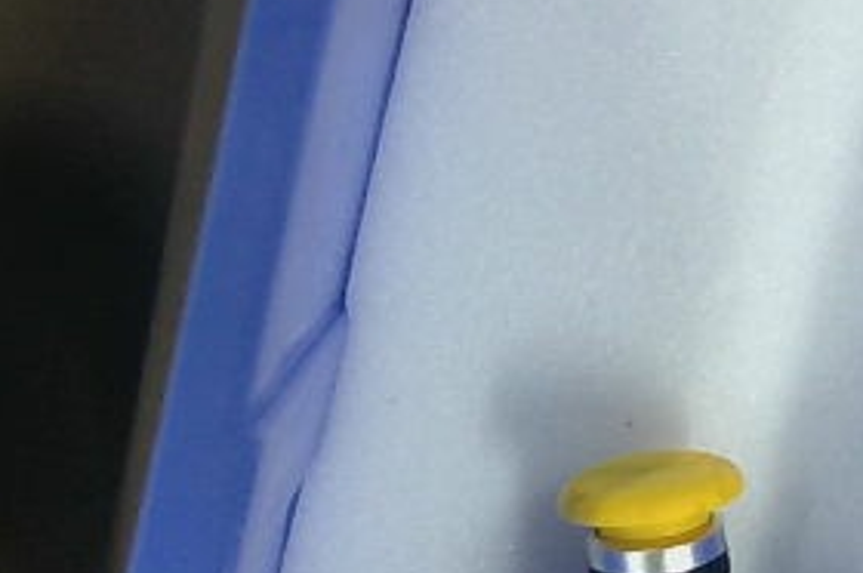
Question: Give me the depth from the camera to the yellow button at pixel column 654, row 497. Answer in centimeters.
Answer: 29 cm

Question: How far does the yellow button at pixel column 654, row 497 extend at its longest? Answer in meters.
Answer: 0.04 m

